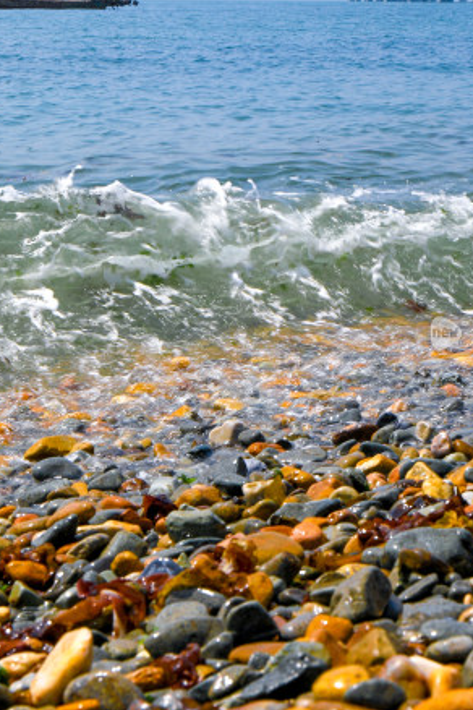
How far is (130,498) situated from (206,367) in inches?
105

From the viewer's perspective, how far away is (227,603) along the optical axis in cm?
374

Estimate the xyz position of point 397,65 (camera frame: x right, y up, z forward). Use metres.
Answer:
(5.30, 9.51, 34.00)

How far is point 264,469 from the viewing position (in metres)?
5.59

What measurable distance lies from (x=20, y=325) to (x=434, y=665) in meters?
6.58

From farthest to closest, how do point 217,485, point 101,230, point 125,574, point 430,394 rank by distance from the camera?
point 101,230, point 430,394, point 217,485, point 125,574

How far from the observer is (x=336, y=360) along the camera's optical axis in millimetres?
7999

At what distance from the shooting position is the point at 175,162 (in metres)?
15.4

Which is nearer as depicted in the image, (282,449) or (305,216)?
(282,449)

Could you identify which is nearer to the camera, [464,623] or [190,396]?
[464,623]

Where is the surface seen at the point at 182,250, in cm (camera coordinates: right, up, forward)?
(-57, 110, 1091)

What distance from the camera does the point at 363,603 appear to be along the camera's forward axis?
3569 millimetres

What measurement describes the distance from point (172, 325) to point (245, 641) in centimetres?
580

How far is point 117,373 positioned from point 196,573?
4.03 meters

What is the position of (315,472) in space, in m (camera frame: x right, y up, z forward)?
(0.41, -0.62, 5.49)

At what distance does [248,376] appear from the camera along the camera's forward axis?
303 inches

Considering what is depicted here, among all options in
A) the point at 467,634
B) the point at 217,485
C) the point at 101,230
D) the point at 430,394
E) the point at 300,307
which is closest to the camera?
the point at 467,634

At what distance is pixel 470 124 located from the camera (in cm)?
1984

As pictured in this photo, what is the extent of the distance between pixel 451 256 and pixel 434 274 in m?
0.50

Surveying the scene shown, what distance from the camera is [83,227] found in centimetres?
1146

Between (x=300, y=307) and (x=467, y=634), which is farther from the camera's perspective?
(x=300, y=307)

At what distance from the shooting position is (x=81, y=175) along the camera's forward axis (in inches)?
567

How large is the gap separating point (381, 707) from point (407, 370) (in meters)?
4.96
